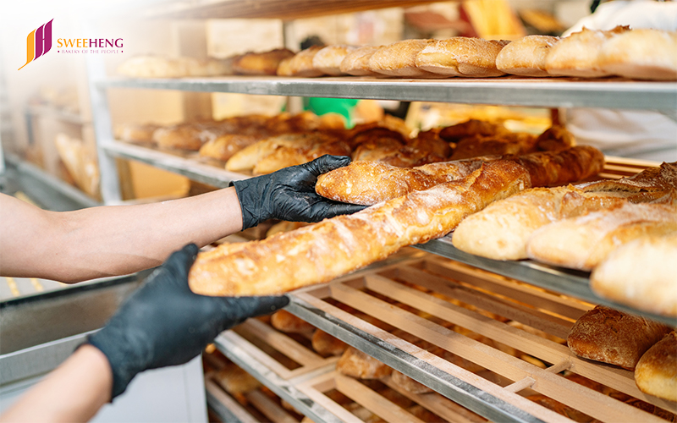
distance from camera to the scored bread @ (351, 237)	764mm
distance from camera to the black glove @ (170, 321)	696mm
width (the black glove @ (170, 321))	90mm
